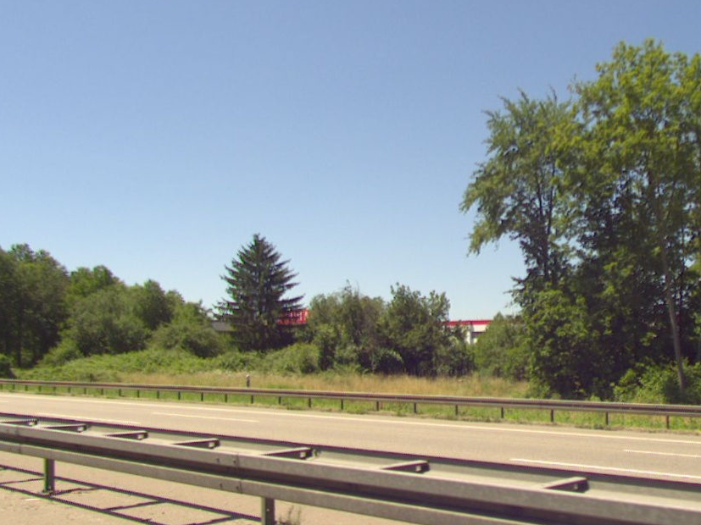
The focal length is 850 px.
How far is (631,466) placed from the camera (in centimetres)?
1268

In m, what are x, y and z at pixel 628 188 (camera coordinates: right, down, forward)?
(16.08, -4.17, 47.70)

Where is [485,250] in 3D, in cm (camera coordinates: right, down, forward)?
(816, -72, 4999)

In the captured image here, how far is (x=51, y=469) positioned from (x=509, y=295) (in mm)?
39276

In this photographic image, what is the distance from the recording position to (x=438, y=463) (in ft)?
41.8

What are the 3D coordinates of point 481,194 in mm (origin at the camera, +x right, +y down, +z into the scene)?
(7436, -3683, 47234)

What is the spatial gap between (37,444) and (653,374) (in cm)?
3656

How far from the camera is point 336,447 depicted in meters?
15.9

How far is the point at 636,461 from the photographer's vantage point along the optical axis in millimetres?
13626

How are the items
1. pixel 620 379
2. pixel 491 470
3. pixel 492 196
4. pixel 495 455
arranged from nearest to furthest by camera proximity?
pixel 491 470 → pixel 495 455 → pixel 620 379 → pixel 492 196

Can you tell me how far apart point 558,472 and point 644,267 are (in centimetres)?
3736

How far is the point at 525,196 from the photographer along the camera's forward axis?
4935cm

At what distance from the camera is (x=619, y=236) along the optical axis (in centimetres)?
4750

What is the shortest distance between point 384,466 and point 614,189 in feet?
132

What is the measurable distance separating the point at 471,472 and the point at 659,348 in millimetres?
36387

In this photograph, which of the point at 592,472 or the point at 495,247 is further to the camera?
the point at 495,247

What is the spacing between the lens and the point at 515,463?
1276cm

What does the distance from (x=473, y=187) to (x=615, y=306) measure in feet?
35.4

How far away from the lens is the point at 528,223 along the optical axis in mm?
47714

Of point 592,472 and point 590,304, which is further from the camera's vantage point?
point 590,304

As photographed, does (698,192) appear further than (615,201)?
No

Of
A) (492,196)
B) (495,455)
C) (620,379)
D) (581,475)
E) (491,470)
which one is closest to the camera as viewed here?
(581,475)

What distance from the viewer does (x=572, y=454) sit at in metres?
15.1
